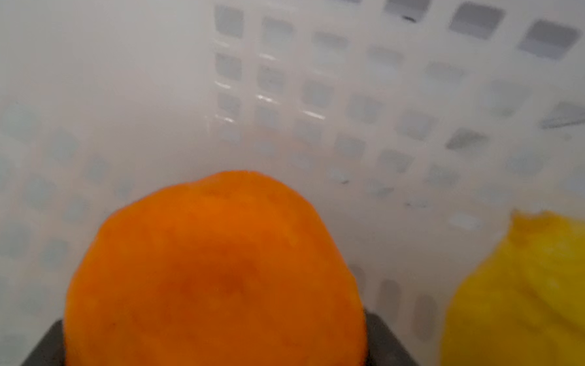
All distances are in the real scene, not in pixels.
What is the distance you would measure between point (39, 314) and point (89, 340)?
0.098 ft

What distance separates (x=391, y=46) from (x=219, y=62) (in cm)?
3.8

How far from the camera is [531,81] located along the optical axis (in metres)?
0.083

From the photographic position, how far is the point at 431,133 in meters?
0.101

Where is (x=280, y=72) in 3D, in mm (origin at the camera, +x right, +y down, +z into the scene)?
(-3, -23, 97)

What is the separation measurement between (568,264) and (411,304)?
4.7cm

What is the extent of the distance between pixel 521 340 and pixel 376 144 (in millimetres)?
42

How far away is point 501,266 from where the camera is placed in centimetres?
10.3

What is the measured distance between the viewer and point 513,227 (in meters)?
0.102

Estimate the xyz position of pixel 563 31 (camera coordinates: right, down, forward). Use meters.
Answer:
(0.042, -0.023, 0.075)

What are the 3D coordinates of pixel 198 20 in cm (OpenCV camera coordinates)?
(-2.0, -3.2, 8.7)

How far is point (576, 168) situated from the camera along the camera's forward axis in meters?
0.099

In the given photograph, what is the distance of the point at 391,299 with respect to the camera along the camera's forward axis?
0.136 metres

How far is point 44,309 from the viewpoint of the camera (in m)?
0.100

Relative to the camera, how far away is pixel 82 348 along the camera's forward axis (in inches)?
3.10

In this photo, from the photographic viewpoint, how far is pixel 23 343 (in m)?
0.097
